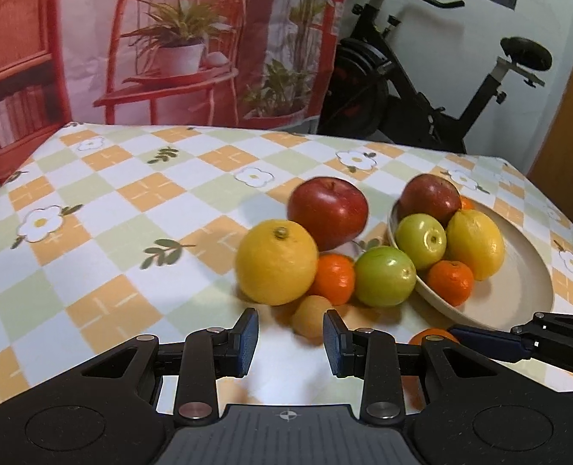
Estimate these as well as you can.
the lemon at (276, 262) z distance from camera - 18.7 centimetres
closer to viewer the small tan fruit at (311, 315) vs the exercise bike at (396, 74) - the small tan fruit
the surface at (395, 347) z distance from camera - 9.1 centimetres
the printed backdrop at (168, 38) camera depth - 65.1 centimetres
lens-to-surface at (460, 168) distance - 47.6 centimetres
